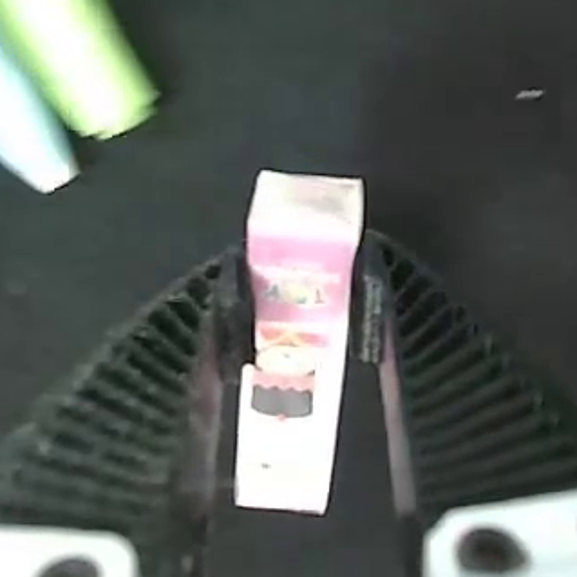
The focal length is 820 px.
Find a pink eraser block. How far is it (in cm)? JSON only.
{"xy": [304, 228], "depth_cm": 12.3}
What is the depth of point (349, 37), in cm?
15.0
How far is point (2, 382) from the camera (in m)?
0.178
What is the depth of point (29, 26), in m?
0.144
